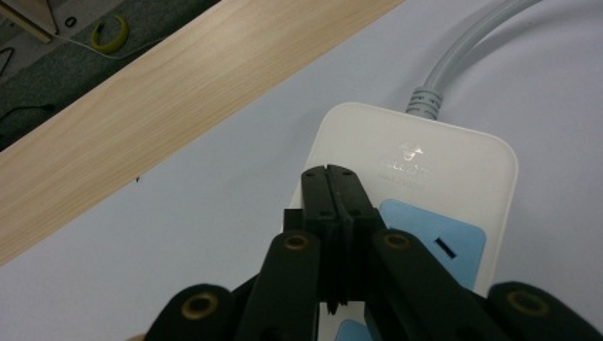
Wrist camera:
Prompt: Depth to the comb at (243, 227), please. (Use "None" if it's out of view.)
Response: None

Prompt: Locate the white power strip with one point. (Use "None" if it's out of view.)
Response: (454, 166)

